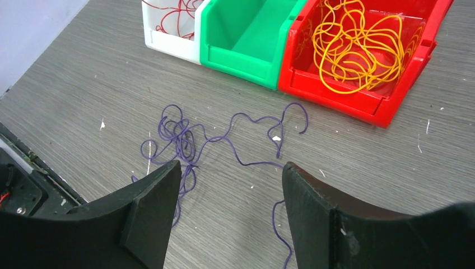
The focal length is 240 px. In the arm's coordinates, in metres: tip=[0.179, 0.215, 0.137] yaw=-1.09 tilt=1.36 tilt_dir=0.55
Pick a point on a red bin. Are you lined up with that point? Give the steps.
Red bin: at (392, 106)
Where the gripper would land if lowered vertically: (269, 207)
Gap right in the image ≈ 0.126 m
Gap up in the image ≈ 0.072 m
Image right, in the arm's axes = (cos(yaw), sin(yaw)) = (cos(-1.09), sin(-1.09)) = (0.462, -0.887)
Image up, in the arm's axes = (-sin(yaw), cos(yaw)) = (0.887, 0.462)
Move = gap right × image right + gap up × image up = 0.126 × (0.462, -0.887) + 0.072 × (0.887, 0.462) = (0.122, -0.078) m
Target = tip + move = (0.179, 0.215) + (0.122, -0.078) = (0.301, 0.137) m
Distance to move = √(0.122² + (-0.078)²) = 0.145 m
Lined up (within 0.02 m)? 0.145 ≥ 0.02, so no
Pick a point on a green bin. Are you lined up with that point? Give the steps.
Green bin: at (241, 61)
Where the gripper would land if lowered vertically: (269, 207)
Gap right in the image ≈ -0.015 m
Gap up in the image ≈ 0.167 m
Image right, in the arm's axes = (cos(yaw), sin(yaw)) = (cos(-1.09), sin(-1.09)) = (0.462, -0.887)
Image up, in the arm's axes = (-sin(yaw), cos(yaw)) = (0.887, 0.462)
Move = gap right × image right + gap up × image up = -0.015 × (0.462, -0.887) + 0.167 × (0.887, 0.462) = (0.141, 0.090) m
Target = tip + move = (0.179, 0.215) + (0.141, 0.090) = (0.320, 0.305) m
Distance to move = √(0.141² + 0.090²) = 0.167 m
Lined up (within 0.02 m)? 0.167 ≥ 0.02, so no
